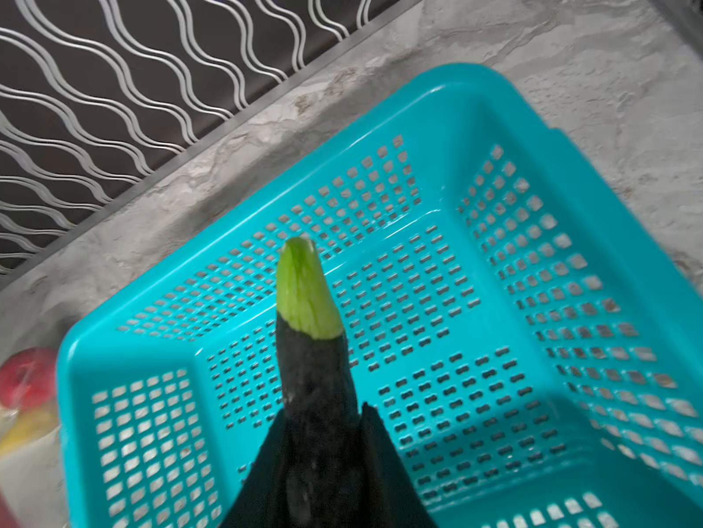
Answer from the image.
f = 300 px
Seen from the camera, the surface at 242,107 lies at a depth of 35.5 centimetres.
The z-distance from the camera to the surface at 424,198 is 23.4 centimetres.
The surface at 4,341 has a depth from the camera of 39.4 centimetres.
